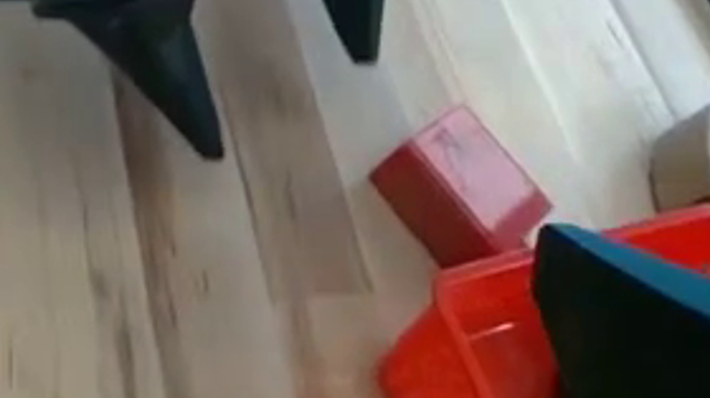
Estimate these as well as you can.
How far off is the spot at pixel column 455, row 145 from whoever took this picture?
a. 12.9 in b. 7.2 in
a. 12.9 in
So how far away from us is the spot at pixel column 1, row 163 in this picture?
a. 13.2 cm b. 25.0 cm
b. 25.0 cm
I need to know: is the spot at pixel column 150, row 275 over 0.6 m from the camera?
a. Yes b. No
b. No
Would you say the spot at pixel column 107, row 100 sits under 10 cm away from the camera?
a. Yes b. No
b. No
